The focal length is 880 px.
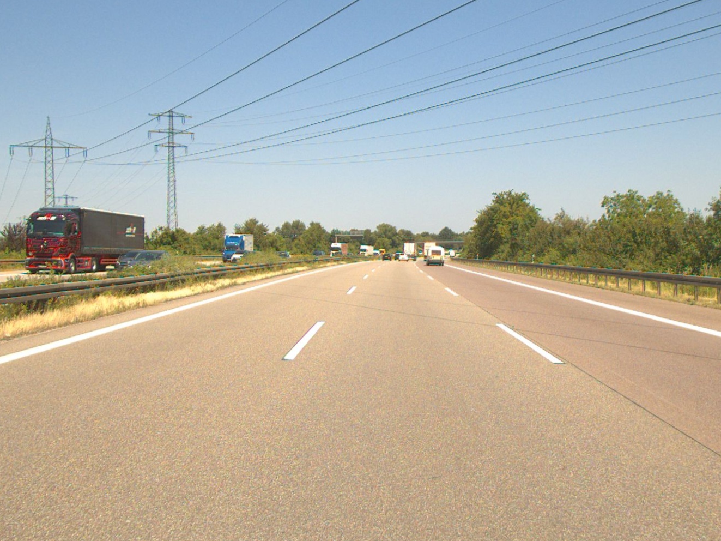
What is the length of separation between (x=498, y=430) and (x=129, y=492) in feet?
10.9

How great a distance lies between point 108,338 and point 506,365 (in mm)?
7214

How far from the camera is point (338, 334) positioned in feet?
52.9

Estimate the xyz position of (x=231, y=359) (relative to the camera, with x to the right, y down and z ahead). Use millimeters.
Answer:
(-1803, 1195, 12528)

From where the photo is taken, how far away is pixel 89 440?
7.17 m

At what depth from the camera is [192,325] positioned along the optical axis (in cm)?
1784

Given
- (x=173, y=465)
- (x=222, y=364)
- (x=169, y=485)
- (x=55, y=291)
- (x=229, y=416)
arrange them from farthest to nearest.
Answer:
(x=55, y=291) → (x=222, y=364) → (x=229, y=416) → (x=173, y=465) → (x=169, y=485)

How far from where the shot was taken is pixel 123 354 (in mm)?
13267

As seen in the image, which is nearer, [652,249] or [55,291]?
[55,291]

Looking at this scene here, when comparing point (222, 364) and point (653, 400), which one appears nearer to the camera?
point (653, 400)

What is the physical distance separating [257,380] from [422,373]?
2101mm

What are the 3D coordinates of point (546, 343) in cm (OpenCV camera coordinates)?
(309, 116, 1445)

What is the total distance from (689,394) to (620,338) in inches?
239

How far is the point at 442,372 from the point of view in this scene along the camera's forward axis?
11083 millimetres

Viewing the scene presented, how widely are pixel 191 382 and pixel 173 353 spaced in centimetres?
311

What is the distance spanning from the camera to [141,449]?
6.93 m

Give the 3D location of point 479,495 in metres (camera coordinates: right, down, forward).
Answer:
(0.76, 1.37, 5.62)

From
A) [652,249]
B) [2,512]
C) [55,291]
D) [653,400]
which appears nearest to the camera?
[2,512]

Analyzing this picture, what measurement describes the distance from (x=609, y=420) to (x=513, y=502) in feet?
9.34

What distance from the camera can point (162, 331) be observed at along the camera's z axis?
661 inches

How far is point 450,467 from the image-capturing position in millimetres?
6267

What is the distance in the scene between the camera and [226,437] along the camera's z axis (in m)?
7.34

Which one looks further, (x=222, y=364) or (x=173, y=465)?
(x=222, y=364)
